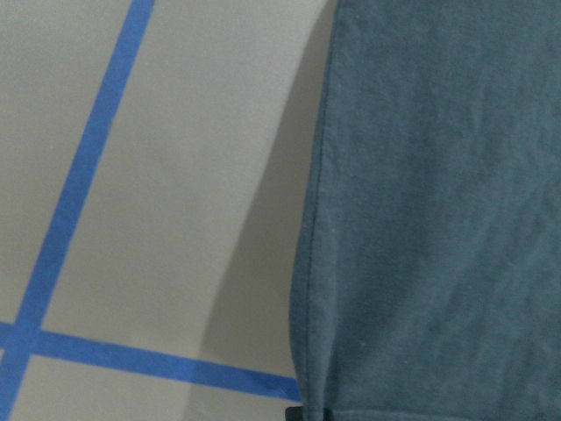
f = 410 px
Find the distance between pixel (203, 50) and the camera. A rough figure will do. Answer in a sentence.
Pixel (203, 50) appears at a camera distance of 8 in.
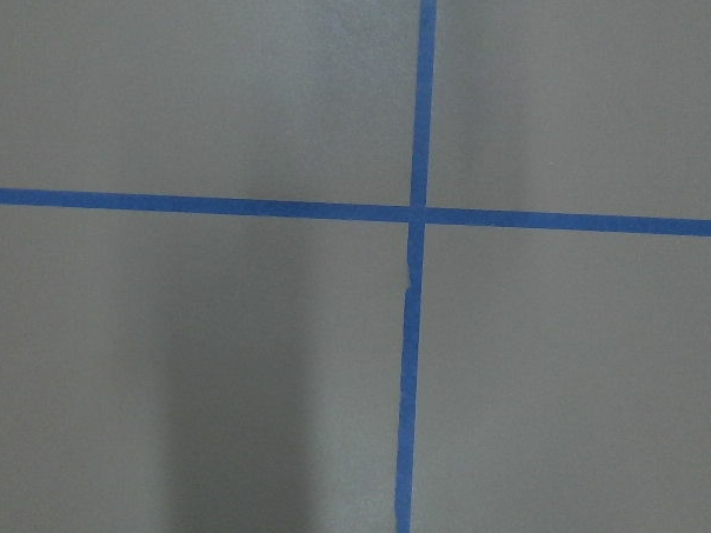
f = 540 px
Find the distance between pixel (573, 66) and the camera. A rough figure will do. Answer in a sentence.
Pixel (573, 66) appears at a camera distance of 13 in.
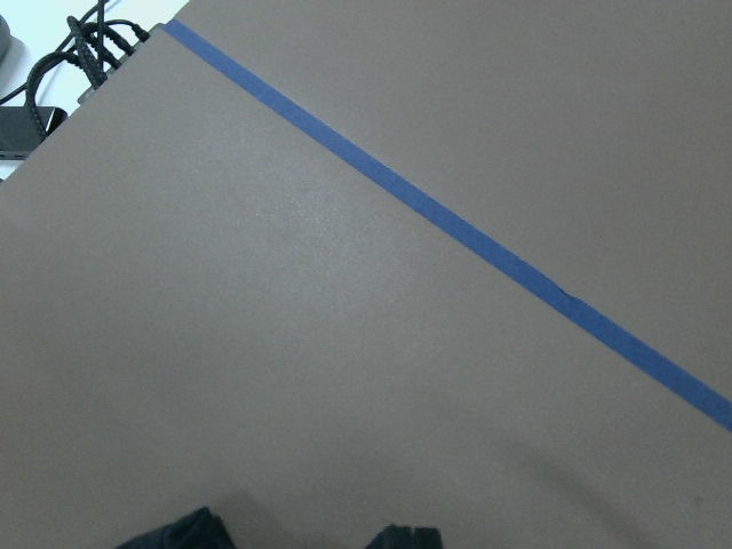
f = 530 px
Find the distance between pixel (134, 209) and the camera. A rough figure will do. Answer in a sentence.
Pixel (134, 209) appears at a camera distance of 11 in.
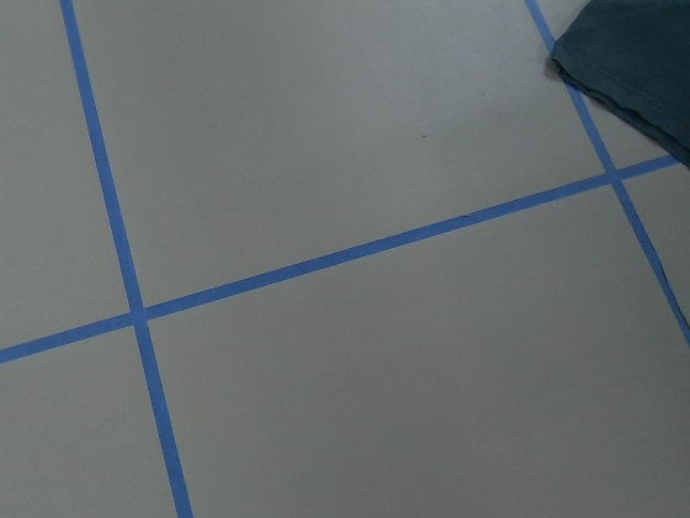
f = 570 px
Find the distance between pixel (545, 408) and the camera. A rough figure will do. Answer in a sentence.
Pixel (545, 408) appears at a camera distance of 17 in.
